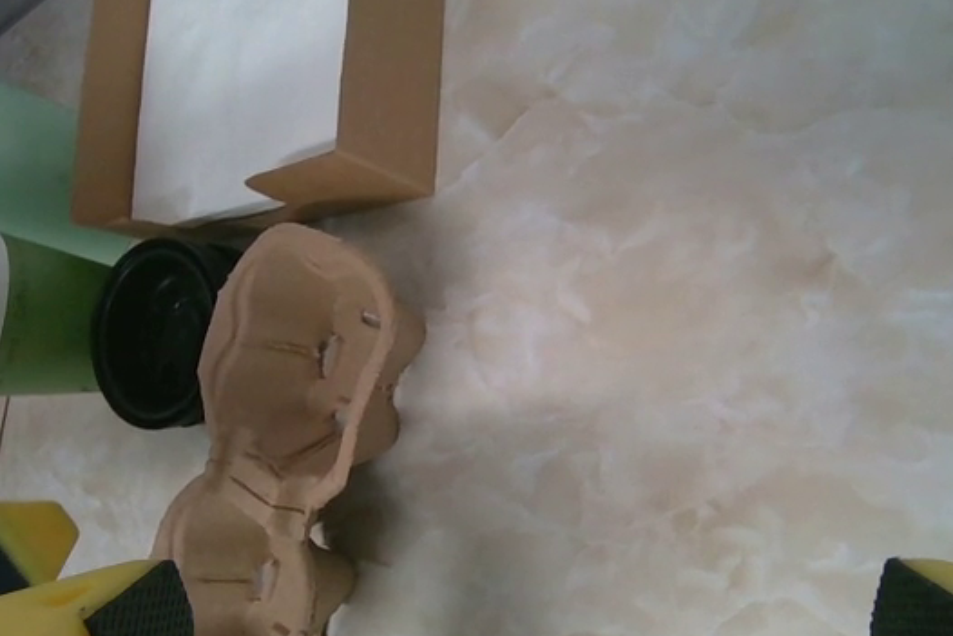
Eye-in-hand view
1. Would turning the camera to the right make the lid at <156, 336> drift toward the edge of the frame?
yes
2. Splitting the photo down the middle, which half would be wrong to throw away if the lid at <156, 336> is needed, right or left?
left
